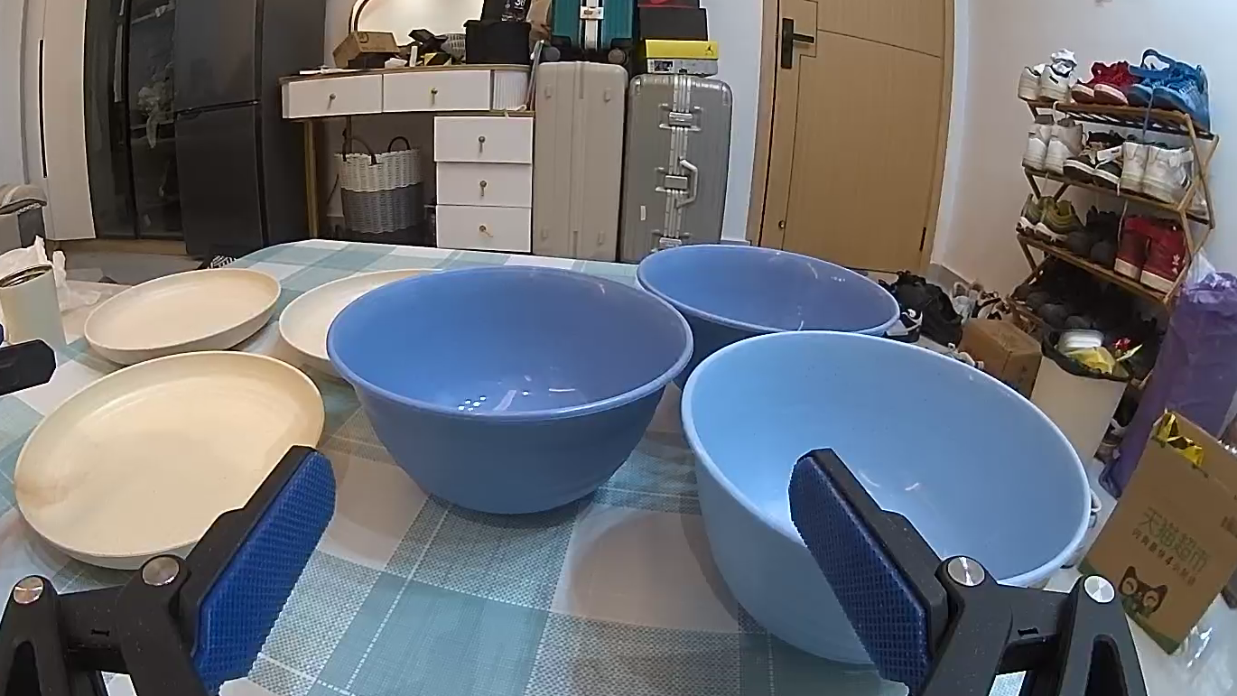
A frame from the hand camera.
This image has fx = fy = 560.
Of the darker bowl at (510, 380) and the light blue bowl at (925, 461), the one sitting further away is the darker bowl.
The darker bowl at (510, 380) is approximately 5 in in width.
